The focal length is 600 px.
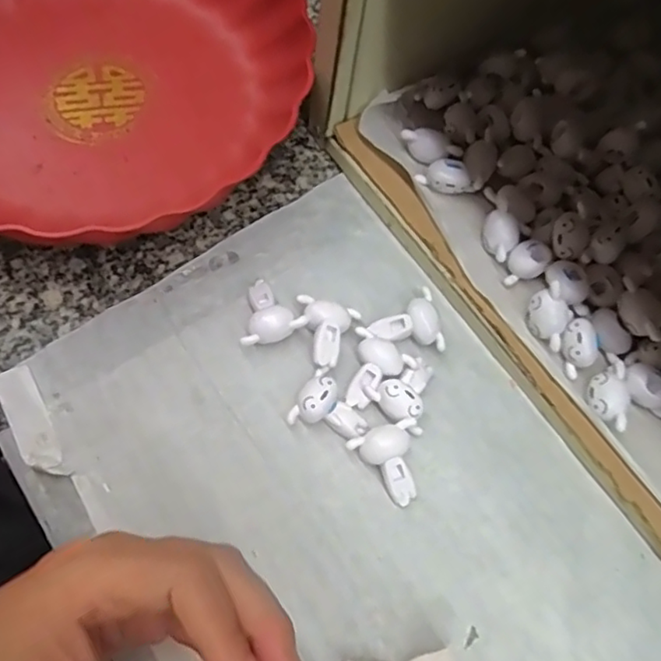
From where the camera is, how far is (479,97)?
0.35 metres

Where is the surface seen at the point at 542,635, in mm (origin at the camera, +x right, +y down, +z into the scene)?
(93, 133, 265)

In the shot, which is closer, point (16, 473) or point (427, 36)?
point (16, 473)

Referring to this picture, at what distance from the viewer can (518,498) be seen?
0.29m

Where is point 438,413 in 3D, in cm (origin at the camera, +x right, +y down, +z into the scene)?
(5.3, 4.1, 29.9)

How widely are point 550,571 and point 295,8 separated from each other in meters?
0.32

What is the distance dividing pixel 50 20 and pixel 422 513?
37.8cm

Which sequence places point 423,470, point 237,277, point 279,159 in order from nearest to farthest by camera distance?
1. point 423,470
2. point 237,277
3. point 279,159

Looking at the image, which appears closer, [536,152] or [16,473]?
[16,473]

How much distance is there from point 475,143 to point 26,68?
27.7 centimetres

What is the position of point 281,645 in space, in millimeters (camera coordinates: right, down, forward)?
(-14, 92, 176)

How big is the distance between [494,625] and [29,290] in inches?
10.75

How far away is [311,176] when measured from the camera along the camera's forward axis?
35.0 cm

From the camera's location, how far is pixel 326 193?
342 millimetres

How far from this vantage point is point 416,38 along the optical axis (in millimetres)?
304

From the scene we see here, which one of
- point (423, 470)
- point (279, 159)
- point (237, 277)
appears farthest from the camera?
point (279, 159)

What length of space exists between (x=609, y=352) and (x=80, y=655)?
0.26m

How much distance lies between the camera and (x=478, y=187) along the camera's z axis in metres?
0.33

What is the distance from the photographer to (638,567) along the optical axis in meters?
0.28

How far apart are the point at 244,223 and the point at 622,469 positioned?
0.23 metres

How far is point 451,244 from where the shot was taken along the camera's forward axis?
317 millimetres

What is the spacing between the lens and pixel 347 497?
279 mm

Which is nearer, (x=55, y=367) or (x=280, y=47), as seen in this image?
(x=55, y=367)
